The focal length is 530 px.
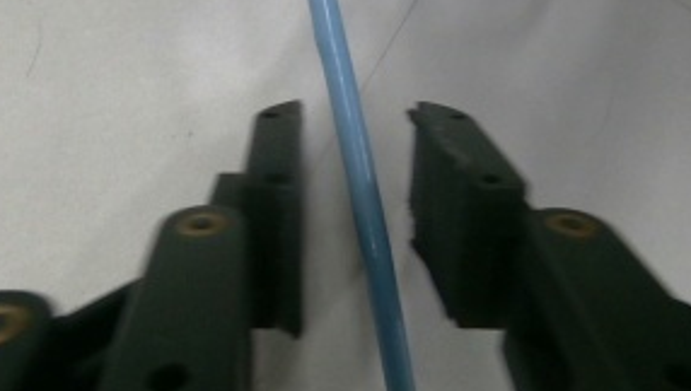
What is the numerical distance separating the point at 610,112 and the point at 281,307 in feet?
0.338

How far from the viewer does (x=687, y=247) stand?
0.430 ft

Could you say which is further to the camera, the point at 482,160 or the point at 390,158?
the point at 390,158

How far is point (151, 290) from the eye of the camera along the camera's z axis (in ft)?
0.194

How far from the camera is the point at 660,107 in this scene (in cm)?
13.9

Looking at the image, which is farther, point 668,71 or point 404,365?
point 668,71

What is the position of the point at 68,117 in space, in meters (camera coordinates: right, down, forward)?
(-0.058, -0.016, 0.107)

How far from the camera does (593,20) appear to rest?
142 millimetres

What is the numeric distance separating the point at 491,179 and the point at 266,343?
0.185 feet

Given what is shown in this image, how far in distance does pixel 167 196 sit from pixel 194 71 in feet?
0.095

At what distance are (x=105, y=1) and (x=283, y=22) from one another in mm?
40

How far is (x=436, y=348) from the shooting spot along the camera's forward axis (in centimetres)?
11.2

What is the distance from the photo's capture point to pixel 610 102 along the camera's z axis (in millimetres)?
136

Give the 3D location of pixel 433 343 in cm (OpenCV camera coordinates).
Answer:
(1.9, 3.1, 11.2)

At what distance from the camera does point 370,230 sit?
0.308ft

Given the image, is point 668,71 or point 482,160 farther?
point 668,71

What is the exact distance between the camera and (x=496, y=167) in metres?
0.078
